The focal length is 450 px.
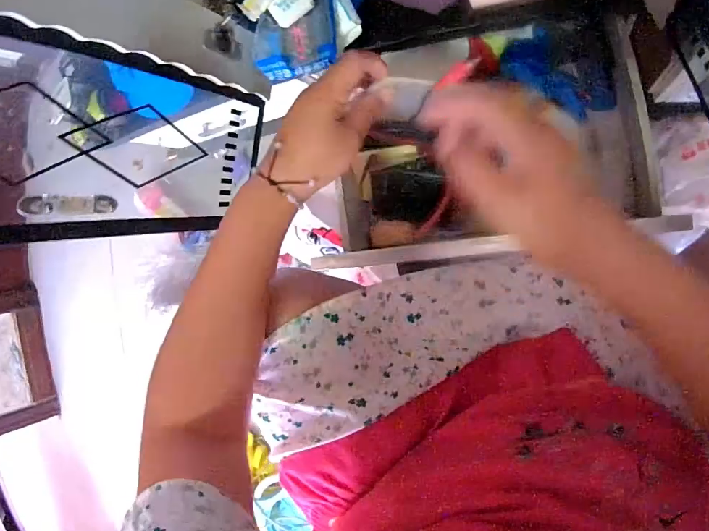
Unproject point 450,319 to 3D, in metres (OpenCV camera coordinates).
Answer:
(0.098, 0.057, 0.451)

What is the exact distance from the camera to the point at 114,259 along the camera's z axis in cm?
109.0

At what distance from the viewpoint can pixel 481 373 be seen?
38.2cm

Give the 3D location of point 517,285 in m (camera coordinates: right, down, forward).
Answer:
(0.178, 0.022, 0.463)

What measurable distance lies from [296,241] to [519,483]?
1.741 feet

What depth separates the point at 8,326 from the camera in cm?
119.6

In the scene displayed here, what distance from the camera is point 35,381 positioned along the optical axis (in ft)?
4.161

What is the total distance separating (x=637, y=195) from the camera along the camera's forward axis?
0.489 metres

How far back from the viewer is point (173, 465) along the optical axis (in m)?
0.277

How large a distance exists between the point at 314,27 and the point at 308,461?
0.406 metres

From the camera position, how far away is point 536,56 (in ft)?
1.644

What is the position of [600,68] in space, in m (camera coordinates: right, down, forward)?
(0.324, -0.261, 0.483)

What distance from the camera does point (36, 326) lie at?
1.305 m

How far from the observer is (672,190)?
53.8 centimetres
